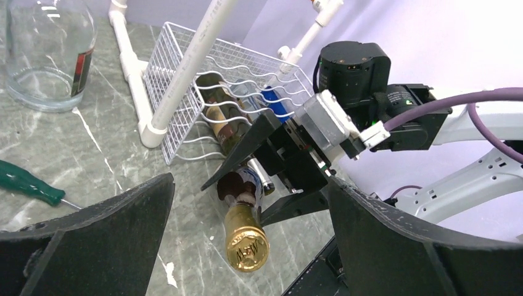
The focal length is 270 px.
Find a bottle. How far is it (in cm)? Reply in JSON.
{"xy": [238, 187], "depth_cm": 28.0}
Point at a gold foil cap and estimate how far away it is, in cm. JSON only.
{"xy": [245, 238], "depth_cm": 17.0}
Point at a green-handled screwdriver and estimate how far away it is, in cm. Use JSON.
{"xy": [18, 181], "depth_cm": 29.8}
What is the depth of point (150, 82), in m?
0.507
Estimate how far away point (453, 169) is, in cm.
68.7
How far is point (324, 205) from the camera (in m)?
0.253
